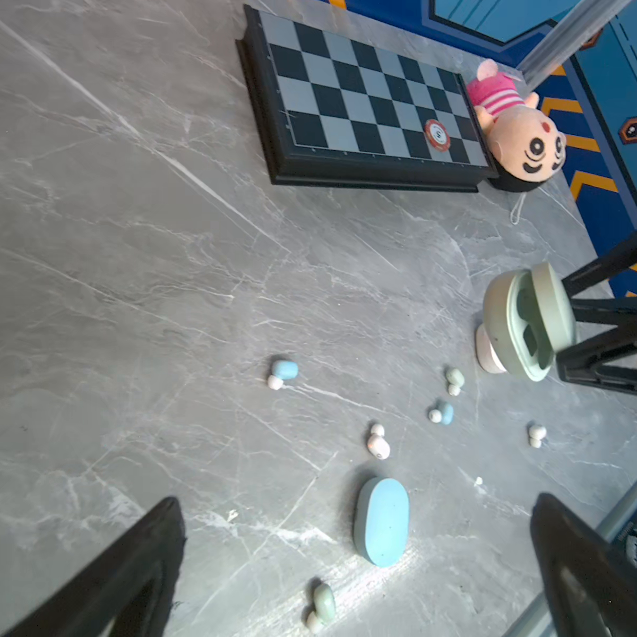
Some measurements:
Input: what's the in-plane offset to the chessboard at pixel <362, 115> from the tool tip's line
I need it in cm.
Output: right by 1.0 centimetres, up by 9.2 centimetres
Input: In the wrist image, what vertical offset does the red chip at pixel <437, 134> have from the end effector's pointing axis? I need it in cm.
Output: up by 7.4 centimetres
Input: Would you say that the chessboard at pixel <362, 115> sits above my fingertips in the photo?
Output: yes
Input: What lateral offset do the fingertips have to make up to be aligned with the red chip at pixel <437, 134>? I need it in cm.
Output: right by 10.3 centimetres
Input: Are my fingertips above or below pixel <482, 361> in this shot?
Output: below
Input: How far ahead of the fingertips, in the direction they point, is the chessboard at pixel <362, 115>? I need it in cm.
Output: 37.0 centimetres
